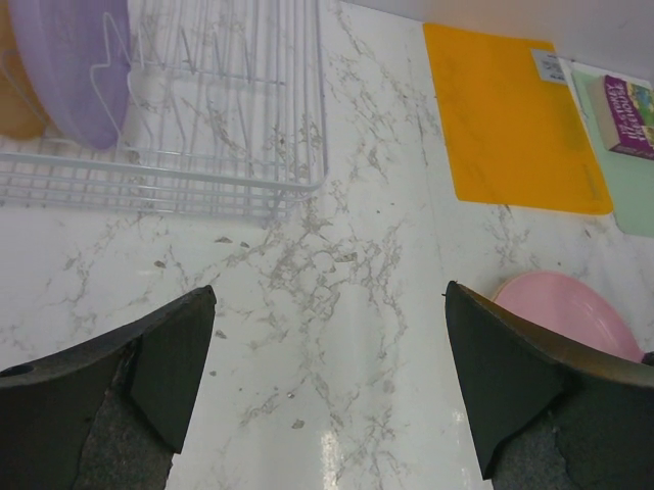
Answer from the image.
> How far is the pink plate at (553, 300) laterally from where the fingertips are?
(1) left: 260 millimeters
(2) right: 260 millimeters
(2) right: 260 millimeters
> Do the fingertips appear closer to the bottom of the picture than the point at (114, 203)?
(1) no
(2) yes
(2) yes
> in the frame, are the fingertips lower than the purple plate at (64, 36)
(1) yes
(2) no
(1) yes
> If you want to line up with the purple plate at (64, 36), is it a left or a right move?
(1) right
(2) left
(2) left
